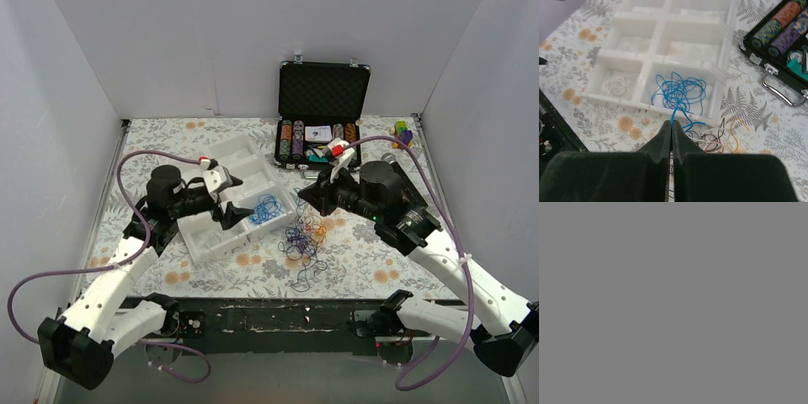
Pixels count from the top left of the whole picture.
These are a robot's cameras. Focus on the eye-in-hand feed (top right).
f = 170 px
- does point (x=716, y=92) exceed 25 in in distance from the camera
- Nope.
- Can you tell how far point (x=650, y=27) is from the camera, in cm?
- 45 cm.
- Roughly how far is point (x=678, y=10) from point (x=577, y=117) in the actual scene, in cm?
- 42 cm.
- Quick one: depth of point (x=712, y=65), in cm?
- 36 cm.
